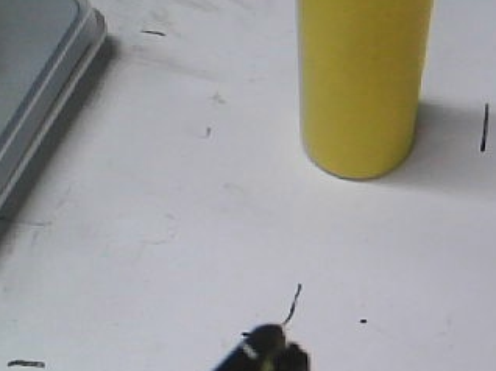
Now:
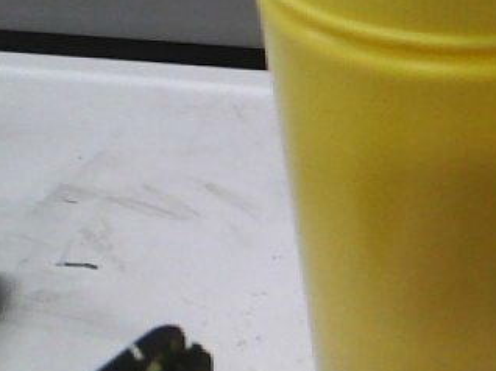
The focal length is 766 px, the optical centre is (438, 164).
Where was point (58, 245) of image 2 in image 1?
[139, 21]
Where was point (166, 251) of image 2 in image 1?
[203, 29]
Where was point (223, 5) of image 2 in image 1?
out of view
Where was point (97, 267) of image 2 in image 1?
[164, 34]
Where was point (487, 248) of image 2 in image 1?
[373, 37]
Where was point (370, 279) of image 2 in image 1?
[329, 46]
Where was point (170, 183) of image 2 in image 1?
out of view
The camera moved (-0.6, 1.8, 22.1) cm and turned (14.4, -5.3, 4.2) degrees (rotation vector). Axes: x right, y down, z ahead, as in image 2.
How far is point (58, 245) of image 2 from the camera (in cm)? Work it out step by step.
Same point in image 1: (139, 21)
Lens distortion: small
Without the rotation = (139, 21) rotated by (-14.4, 5.3, -4.2) degrees = (219, 235)
Disparity in x = 219 - 58 = 161 px
Pixels from centre = 219 - 438 = -219 px
Depth = (focal length * move right - pixels from centre * move ahead) / disparity = (766 * (-0.6) - (-219) * 22.1) / 161 = (-459.6 - (-4839.9)) / 161 = 4380.3 / 161 = 27.2 cm
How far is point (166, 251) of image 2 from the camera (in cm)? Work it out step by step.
Same point in image 1: (203, 29)
Lens distortion: small
Without the rotation = (203, 29) rotated by (-14.4, 5.3, -4.2) degrees = (279, 238)
Disparity in x = 279 - 166 = 113 px
Pixels from centre = 279 - 438 = -159 px
Depth = (focal length * move right - pixels from centre * move ahead) / disparity = (766 * (-0.6) - (-159) * 22.1) / 113 = (-459.6 - (-3513.9)) / 113 = 3054.3 / 113 = 27.0 cm
